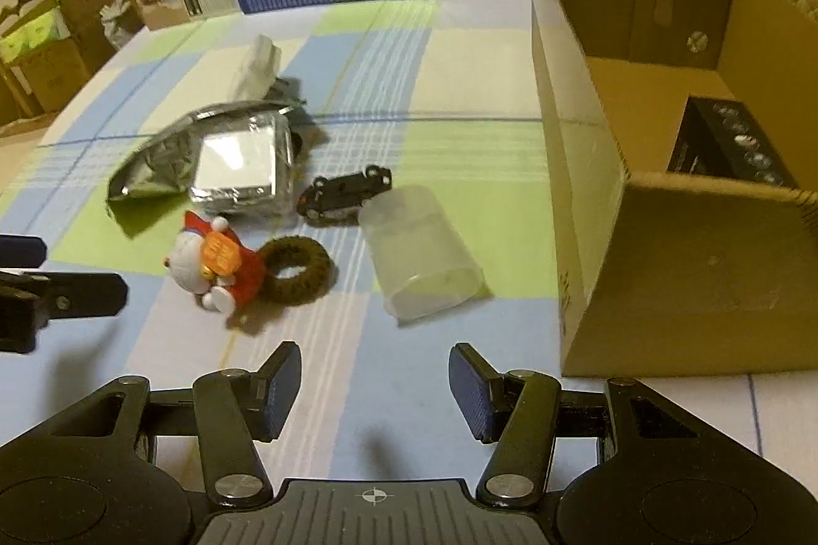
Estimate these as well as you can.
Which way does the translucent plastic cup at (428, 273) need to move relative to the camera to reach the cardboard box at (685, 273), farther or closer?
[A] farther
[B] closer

B

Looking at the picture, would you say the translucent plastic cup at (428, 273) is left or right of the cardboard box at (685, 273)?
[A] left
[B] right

A

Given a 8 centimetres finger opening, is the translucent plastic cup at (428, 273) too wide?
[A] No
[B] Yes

A

